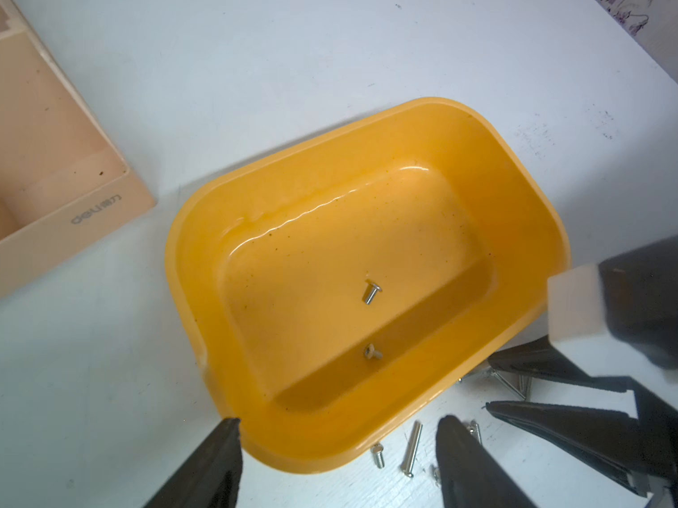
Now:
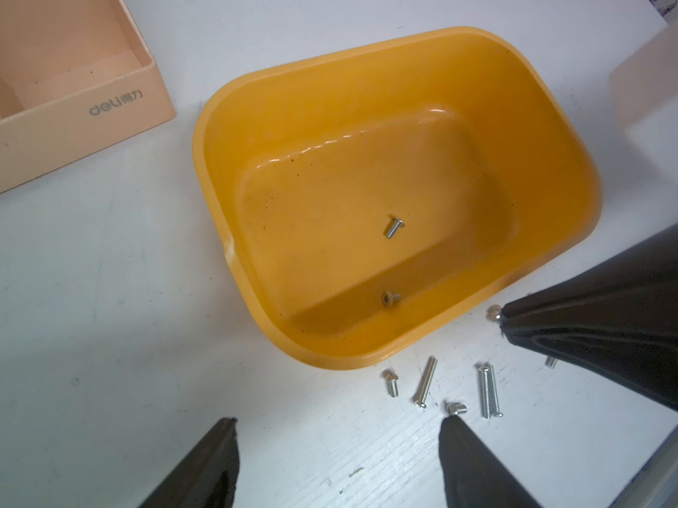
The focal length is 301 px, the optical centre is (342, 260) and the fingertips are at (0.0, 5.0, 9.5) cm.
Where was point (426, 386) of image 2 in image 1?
[413, 453]
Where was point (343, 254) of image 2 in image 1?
[324, 325]
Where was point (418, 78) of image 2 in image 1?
[388, 145]
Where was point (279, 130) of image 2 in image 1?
[254, 214]
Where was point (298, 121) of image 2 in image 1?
[272, 202]
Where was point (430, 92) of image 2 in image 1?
[402, 153]
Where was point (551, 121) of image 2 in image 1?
[516, 180]
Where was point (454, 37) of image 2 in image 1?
[418, 108]
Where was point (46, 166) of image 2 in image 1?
[35, 272]
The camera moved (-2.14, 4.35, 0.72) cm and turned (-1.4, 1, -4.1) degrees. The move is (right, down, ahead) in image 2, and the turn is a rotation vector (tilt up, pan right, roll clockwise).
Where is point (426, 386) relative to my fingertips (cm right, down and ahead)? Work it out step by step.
Same point in image 1: (413, 453)
Lens distortion: small
With the camera's turn undone = (413, 453) rotated by (1.4, -1, 4.1) degrees = (393, 446)
Parallax in y = 446 - 386 = 60 px
Pixels from centre = 446 - 260 = 186 px
Depth = (focal length * move down - pixels from centre * move ahead) / parallax = (301 * 4.35 - 186 * 0.72) / 60 = (1309.35 - 133.92) / 60 = 1175.43 / 60 = 19.6 cm
Right of the camera ≈ 5.5 cm
Down from the camera ≈ 7.8 cm
From the fingertips = (right, down, depth) - fingertips = (5.5, 7.8, 19.6) - (0.0, 5.0, 9.5) = (5.5, 2.8, 10.1) cm
Would the fingertips close on that exact spot? no
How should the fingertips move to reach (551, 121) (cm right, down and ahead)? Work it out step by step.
Same point in image 1: (516, 180)
Lens distortion: small
With the camera's turn undone = (516, 180) rotated by (1.4, -1, 4.1) degrees = (516, 185)
Parallax in y = 185 - 121 = 64 px
Pixels from centre = 185 - 260 = -75 px
Depth = (focal length * move down - pixels from centre * move ahead) / parallax = (301 * 4.35 - (-75) * 0.72) / 64 = (1309.35 - (-54)) / 64 = 1363.35 / 64 = 21.3 cm
Right of the camera ≈ 14.8 cm
Down from the camera ≈ -9.3 cm
From the fingertips = (right, down, depth) - fingertips = (14.8, -9.3, 21.3) - (0.0, 5.0, 9.5) = (14.8, -14.3, 11.8) cm
Would the fingertips close on that exact spot? no
